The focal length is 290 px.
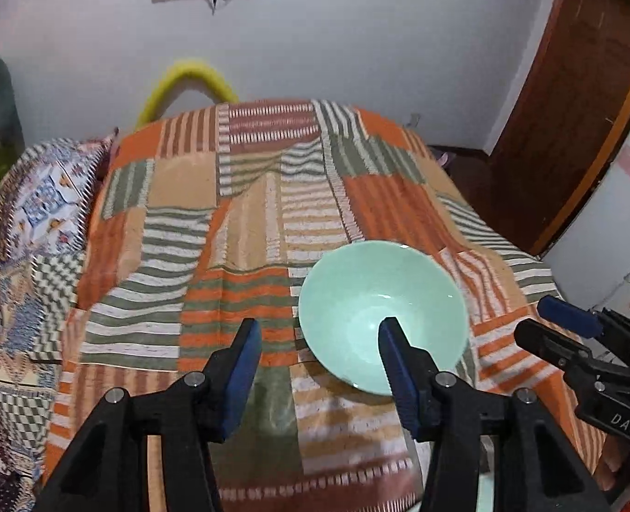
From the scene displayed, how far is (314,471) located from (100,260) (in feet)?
1.256

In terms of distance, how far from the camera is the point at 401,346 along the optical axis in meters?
0.100

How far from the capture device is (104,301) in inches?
10.12

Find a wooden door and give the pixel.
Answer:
(589, 91)

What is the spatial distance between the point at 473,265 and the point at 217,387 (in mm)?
329

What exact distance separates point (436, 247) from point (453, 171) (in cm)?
172.7

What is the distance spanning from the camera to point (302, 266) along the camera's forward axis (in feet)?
1.027

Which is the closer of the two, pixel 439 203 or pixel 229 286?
pixel 229 286

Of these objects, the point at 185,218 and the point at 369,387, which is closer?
the point at 369,387

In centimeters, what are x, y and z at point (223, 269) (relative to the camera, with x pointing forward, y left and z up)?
(29.8, 9.9, -1.5)

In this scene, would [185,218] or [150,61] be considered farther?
[150,61]

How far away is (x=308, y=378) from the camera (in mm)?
227

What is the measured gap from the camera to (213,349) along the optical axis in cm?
23.9

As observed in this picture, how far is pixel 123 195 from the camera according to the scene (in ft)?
1.303

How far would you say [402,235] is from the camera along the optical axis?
357 mm

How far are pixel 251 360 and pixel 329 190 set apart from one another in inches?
13.66

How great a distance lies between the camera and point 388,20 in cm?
99.5

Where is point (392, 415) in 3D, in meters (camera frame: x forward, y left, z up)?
(0.199, -0.062, -0.129)
